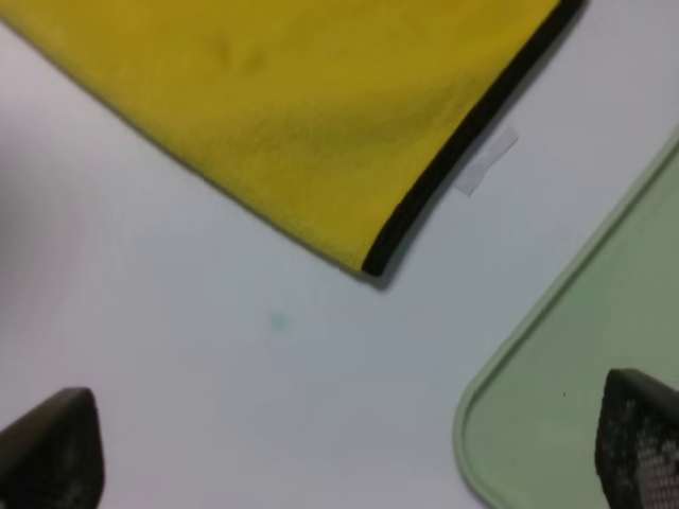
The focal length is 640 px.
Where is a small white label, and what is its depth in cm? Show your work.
Position in the image: (485, 161)
Endpoints: (460, 191), (513, 128)
Size in the image = sqrt((513 - 460)**2 + (191 - 128)**2) = 82 px
Real size ~ 4.1 cm
Depth = focal length * real size / size in the image = 640 * 4.1 / 82 = 32.0 cm
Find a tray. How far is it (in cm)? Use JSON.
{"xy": [572, 415], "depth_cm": 31.3}
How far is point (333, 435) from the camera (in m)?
0.300
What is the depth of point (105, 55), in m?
0.271
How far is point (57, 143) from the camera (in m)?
0.290
